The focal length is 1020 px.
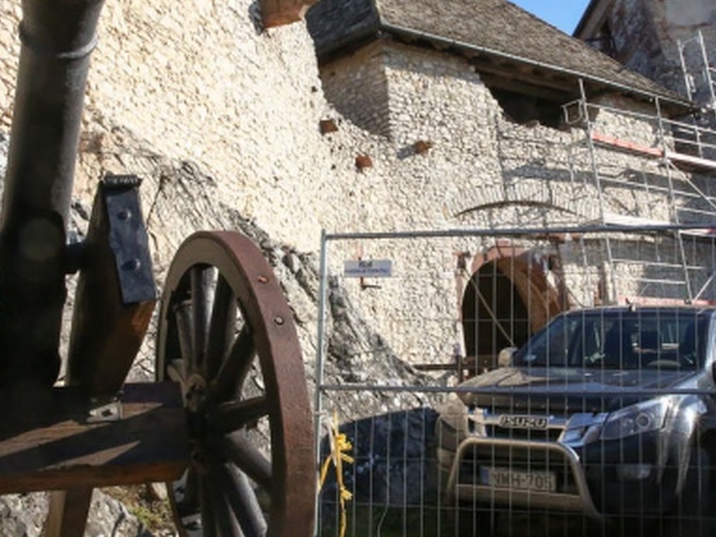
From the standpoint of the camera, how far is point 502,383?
5.48m

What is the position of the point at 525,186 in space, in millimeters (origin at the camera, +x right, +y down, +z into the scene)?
(2507, -1226, 15203)

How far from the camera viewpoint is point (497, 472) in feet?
17.0

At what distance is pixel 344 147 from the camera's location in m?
12.7

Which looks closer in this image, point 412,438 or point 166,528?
point 166,528

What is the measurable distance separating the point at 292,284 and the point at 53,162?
5.96 meters

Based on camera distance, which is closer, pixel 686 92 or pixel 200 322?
pixel 200 322

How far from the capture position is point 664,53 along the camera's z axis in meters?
21.6

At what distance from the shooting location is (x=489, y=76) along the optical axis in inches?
625

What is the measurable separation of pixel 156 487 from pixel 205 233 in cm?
305

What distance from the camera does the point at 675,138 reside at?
1904cm

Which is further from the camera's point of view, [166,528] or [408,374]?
[408,374]

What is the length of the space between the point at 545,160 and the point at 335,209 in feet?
15.5

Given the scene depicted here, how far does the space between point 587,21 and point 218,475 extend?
25731 mm

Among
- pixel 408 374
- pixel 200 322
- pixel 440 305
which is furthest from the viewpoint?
pixel 440 305

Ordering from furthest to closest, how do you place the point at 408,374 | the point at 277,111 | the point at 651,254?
the point at 651,254
the point at 277,111
the point at 408,374

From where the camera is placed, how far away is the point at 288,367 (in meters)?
2.72

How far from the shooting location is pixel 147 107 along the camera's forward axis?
8.99 metres

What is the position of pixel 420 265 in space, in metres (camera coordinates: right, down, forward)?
(0.78, -0.04, 12.82)

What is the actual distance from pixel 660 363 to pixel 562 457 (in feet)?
3.45

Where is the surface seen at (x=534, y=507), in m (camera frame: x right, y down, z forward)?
(0.88, 1.19, 5.10)

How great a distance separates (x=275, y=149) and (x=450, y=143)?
4089mm

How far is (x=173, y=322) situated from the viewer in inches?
145
